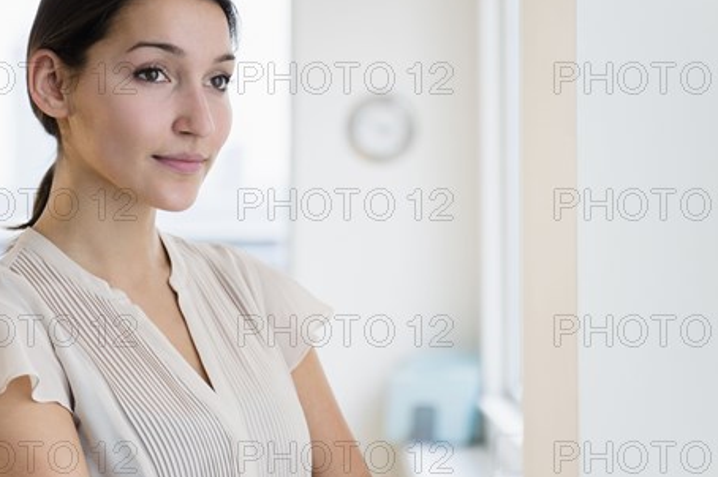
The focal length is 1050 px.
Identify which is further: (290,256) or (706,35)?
(290,256)

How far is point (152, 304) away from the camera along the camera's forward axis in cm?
106

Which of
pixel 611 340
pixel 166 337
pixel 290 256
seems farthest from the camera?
pixel 290 256

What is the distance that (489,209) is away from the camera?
3.29 meters

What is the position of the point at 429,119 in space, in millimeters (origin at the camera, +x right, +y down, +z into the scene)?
(226, -384, 3383)

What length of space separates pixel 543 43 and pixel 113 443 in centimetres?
84

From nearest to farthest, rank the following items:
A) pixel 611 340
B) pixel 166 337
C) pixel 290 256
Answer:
pixel 166 337 < pixel 611 340 < pixel 290 256

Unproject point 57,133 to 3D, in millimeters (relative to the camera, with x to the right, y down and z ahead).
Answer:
(-302, -105, 1066)

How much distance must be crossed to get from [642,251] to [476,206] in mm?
2047

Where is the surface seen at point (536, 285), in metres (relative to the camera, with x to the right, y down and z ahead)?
(0.26, 0.07, 1.52)

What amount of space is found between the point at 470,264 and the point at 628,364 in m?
2.07

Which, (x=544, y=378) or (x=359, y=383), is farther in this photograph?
(x=359, y=383)

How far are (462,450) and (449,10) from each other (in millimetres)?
1394

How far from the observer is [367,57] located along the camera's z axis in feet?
11.0

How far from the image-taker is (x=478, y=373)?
328 cm

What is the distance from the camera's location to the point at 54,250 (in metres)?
1.02

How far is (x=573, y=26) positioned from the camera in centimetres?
134

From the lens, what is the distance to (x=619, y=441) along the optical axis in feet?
4.46

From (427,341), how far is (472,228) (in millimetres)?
400

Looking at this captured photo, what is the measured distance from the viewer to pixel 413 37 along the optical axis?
11.0 feet

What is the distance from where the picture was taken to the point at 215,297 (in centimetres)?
112

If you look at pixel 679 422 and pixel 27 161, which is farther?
pixel 27 161

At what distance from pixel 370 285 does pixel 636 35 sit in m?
2.09
